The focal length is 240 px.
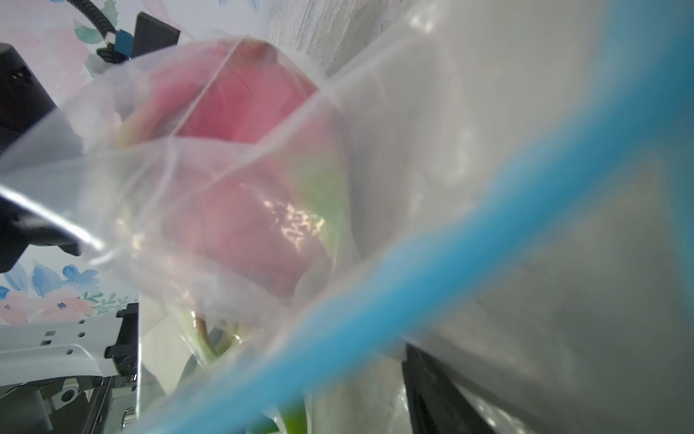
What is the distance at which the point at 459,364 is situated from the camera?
0.265ft

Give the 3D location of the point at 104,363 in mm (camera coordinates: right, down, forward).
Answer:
(-276, 166, 295)

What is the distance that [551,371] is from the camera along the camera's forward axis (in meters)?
0.062

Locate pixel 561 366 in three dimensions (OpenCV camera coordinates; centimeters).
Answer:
(5.7, 3.5, 6.0)

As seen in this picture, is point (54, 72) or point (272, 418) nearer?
point (272, 418)

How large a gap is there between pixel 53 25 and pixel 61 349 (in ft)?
1.631

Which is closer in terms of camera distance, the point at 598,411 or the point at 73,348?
the point at 598,411

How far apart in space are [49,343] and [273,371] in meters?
0.371

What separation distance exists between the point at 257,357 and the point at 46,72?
64.2 cm

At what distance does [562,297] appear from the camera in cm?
6.2

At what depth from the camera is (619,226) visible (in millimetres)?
55

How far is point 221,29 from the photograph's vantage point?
0.508 m

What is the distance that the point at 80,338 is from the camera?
0.979ft

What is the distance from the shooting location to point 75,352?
29.2 centimetres

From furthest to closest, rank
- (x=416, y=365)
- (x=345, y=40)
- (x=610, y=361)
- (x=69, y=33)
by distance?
(x=69, y=33) > (x=345, y=40) > (x=416, y=365) > (x=610, y=361)

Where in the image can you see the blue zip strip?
(432, 263)

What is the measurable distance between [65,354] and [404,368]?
16.11 inches

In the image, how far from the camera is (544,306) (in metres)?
0.065
